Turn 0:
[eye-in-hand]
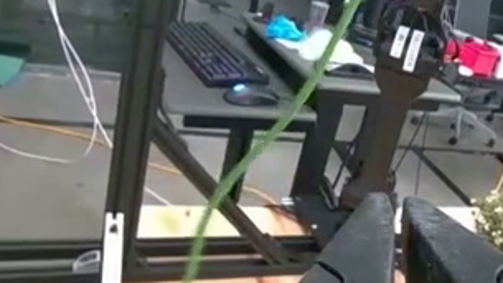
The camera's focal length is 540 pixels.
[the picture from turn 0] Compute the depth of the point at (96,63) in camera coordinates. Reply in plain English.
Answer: Close to 3563 millimeters.
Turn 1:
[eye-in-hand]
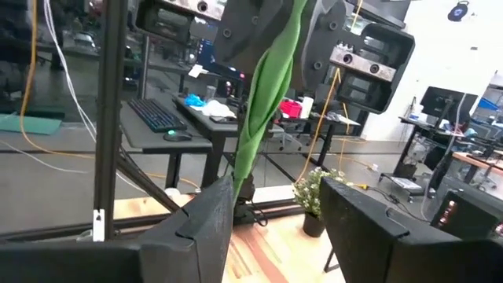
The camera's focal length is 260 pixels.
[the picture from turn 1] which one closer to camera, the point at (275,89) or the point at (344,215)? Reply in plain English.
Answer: The nearer one is the point at (344,215).
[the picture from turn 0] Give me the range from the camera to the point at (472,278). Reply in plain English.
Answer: Its depth is about 66 millimeters.
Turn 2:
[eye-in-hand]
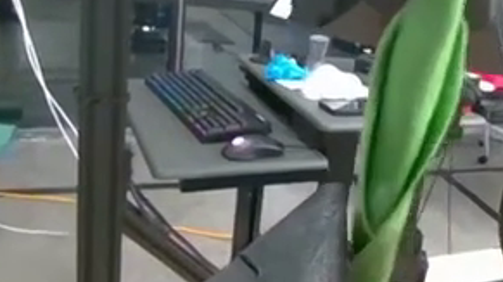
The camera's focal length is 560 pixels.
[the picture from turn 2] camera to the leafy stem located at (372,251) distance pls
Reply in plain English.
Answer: 97 millimeters.
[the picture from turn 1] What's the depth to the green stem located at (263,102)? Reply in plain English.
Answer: 110 millimeters, roughly.
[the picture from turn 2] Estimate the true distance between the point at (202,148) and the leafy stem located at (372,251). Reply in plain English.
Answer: roughly 1096 millimeters
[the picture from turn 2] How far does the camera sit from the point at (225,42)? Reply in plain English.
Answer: Looks like 3526 millimeters.
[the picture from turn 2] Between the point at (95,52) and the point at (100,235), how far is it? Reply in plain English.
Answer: It comes to 178 millimeters.
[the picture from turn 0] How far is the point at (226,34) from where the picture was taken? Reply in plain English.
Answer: It's roughly 1617 millimeters from the lens.
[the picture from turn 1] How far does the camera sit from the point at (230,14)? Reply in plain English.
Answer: Roughly 147 millimeters from the viewpoint.
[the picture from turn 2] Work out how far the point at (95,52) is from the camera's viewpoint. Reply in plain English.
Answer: About 522 millimeters from the camera.
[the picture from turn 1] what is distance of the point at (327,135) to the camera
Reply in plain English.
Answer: 3468 millimeters or so.
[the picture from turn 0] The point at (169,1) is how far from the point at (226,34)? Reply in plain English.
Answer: About 1036 millimeters.
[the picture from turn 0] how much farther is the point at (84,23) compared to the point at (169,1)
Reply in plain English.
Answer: Around 2879 millimeters, I think.
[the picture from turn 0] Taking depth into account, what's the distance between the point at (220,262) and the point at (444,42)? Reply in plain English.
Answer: Around 434 millimeters.
